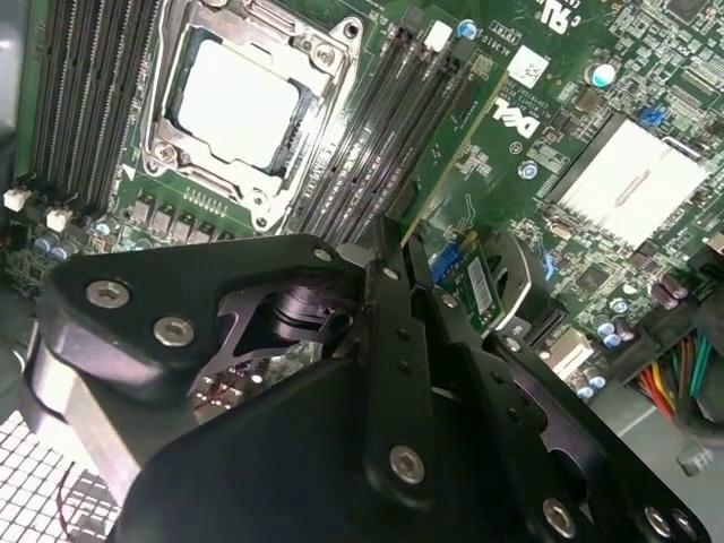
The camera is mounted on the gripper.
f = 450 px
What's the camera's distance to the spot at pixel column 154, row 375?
0.067 m.
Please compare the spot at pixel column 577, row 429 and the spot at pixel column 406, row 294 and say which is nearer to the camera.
The spot at pixel column 577, row 429.
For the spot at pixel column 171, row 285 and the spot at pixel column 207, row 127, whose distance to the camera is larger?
The spot at pixel column 207, row 127.
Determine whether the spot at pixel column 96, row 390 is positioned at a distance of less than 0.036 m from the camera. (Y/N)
N.
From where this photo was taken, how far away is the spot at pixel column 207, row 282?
0.087 m.
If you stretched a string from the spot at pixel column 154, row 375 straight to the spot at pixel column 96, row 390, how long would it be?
0.010 m.
